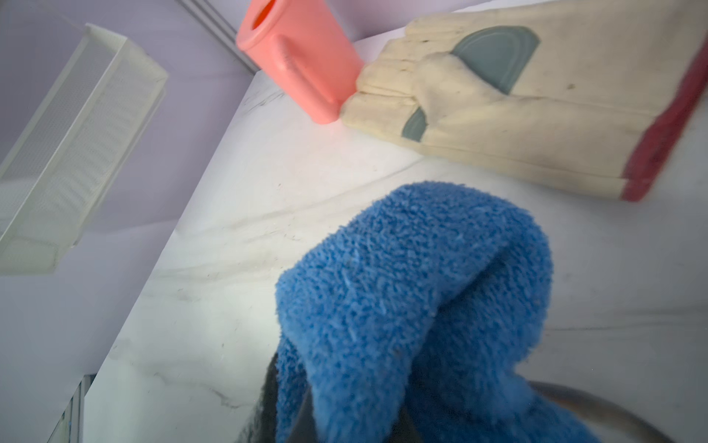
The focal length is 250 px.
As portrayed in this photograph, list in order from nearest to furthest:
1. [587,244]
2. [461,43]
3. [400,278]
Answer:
1. [400,278]
2. [587,244]
3. [461,43]

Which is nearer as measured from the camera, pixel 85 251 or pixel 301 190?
pixel 301 190

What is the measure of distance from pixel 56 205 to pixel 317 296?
46.6 cm

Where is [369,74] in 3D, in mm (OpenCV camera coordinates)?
(22, -145, 272)

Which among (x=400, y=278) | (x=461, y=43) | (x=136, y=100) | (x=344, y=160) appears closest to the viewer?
(x=400, y=278)

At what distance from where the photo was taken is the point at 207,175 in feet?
1.686

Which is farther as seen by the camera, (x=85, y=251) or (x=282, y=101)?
(x=85, y=251)

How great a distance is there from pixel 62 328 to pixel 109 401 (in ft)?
0.635

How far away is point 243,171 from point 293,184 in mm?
152

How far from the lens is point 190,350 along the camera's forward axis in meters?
0.319

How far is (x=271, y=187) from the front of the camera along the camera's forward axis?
0.347 metres

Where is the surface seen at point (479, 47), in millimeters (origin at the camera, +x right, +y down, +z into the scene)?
(108, -131, 205)

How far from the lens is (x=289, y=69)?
22.0 centimetres

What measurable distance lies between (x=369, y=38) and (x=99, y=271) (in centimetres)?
63.6

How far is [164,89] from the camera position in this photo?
0.409 m

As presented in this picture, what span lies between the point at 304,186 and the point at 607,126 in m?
0.258

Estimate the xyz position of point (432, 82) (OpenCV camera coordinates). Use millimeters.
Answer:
(70, -105, 208)

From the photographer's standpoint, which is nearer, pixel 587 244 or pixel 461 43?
pixel 587 244

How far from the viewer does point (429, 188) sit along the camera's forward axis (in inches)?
3.22

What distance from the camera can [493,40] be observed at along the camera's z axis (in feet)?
0.660

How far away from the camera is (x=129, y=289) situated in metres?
0.530

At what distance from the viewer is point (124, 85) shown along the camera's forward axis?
34.8cm

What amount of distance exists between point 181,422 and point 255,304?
0.493 ft
